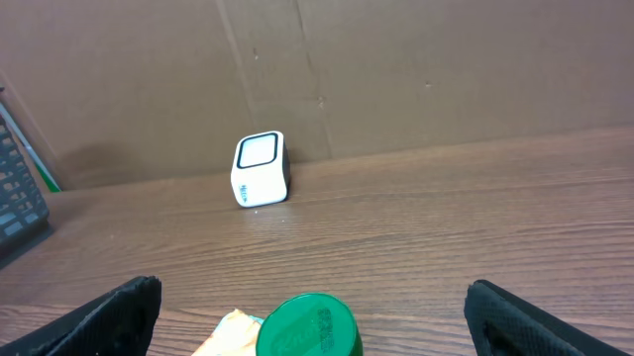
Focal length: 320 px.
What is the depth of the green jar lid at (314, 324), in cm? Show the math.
Real span: about 6.2 cm
Edge pixels: (263, 324), (356, 324)
Apparent span = 356 - 263 = 93 px
Depth = focal length * real span / apparent span = 320 * 6.2 / 93 = 21.3 cm
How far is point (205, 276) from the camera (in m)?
0.406
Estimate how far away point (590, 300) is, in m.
0.262
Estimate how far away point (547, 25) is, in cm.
46.6
